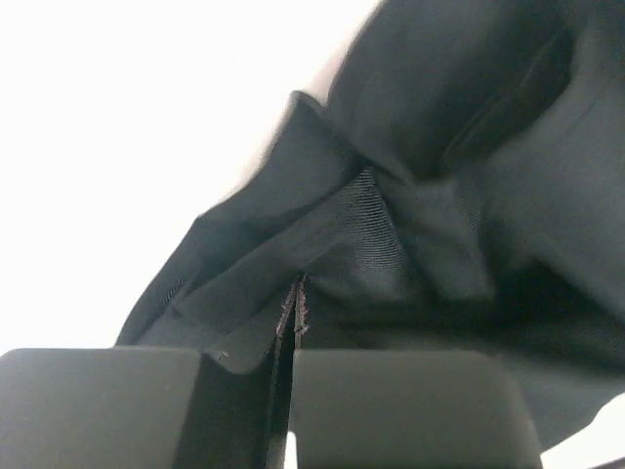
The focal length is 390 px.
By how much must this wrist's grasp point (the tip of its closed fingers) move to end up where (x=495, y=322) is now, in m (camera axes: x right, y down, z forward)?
(0.086, 0.022, 0.017)

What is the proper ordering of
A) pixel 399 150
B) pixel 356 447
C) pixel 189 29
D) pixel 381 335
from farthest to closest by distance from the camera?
pixel 381 335 > pixel 399 150 > pixel 189 29 > pixel 356 447

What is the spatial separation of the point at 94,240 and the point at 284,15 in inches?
3.44

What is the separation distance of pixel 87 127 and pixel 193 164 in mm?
29

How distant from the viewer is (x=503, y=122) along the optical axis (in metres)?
0.124

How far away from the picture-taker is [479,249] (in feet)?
0.481

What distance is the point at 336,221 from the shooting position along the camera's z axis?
13.4 centimetres

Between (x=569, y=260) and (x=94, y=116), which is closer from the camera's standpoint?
(x=94, y=116)

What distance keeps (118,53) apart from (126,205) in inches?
1.70

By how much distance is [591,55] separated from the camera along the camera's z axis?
113 mm

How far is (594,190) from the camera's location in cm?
13.1

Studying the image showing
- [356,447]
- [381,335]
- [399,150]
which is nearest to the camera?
[356,447]

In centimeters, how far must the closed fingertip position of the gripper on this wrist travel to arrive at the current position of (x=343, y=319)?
2.5

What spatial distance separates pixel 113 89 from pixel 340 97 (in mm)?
62

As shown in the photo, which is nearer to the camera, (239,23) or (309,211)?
(239,23)

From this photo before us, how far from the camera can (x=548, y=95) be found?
0.392 feet

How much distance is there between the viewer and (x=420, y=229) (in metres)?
0.139

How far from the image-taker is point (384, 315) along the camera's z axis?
15.7 cm

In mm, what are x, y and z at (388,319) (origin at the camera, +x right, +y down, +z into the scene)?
(31, 35, 157)

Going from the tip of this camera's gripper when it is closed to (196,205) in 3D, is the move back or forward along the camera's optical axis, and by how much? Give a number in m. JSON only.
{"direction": "back", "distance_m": 0.027}

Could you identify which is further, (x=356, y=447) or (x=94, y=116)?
(x=94, y=116)

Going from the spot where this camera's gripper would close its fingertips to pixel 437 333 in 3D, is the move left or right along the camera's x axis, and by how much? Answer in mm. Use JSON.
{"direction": "right", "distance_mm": 58}

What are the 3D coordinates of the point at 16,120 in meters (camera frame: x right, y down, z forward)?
(-0.075, -0.029, 0.095)

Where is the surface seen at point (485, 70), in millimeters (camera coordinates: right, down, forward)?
(54, -51, 118)

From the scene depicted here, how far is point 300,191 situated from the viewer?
129 millimetres

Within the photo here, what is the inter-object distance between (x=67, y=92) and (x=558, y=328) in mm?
201

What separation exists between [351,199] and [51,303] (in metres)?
0.107
